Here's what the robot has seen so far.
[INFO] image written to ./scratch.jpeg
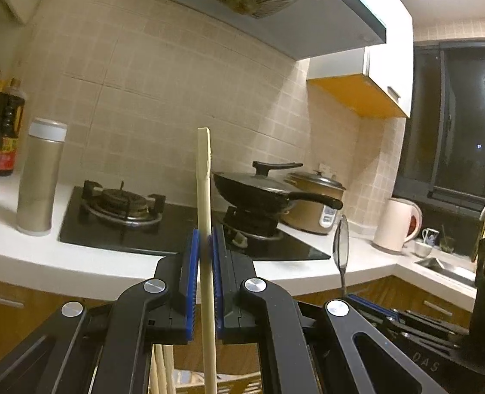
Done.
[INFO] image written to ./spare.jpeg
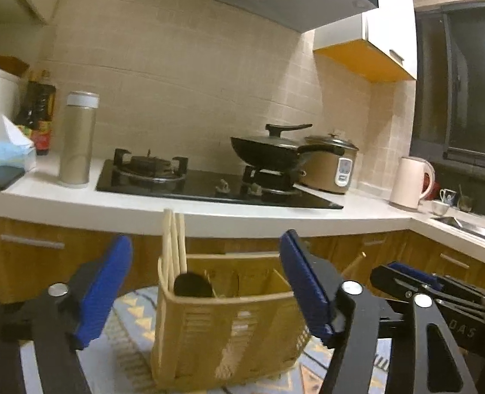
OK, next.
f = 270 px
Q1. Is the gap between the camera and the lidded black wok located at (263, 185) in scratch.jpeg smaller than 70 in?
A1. yes

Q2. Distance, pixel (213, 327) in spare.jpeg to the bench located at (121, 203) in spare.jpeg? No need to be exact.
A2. I'd say 13 in.

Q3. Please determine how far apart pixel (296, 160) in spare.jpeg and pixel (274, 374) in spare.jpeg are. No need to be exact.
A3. Straight line: 27 in.

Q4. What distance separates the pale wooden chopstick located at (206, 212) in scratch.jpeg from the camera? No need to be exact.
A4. I'd say 5 in.

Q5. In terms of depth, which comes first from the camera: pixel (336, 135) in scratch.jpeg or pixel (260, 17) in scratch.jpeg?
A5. pixel (260, 17) in scratch.jpeg

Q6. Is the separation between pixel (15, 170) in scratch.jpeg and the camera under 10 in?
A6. no

